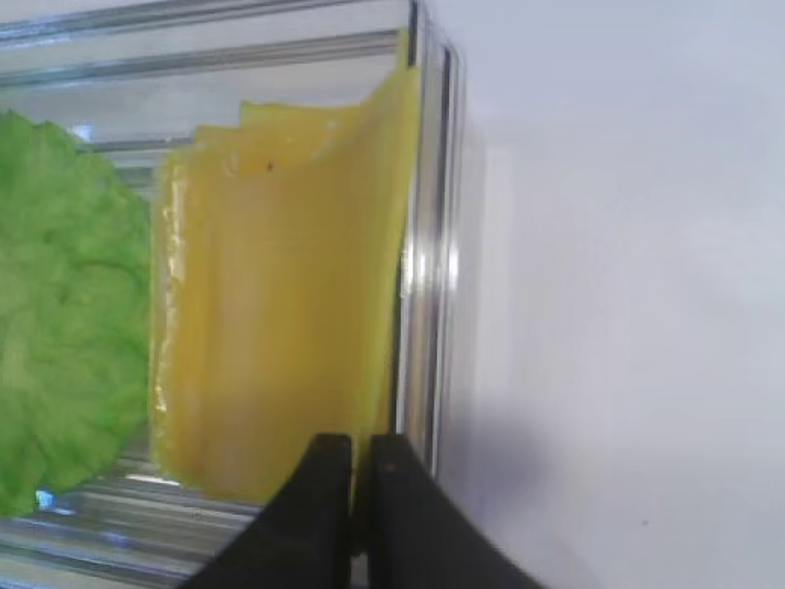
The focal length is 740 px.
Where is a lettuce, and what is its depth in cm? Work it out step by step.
Position in the image: (12, 233)
Edges: (12, 114), (12, 514)
Size in pixels = 514 − 114 = 400 px
True size ≈ 11.6 cm
Distance from the camera = focal length × true size ÷ size in pixels = 740 × 11.6 ÷ 400 = 21.5 cm
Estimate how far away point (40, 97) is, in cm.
21.6
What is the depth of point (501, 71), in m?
0.20
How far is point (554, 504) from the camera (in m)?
0.19
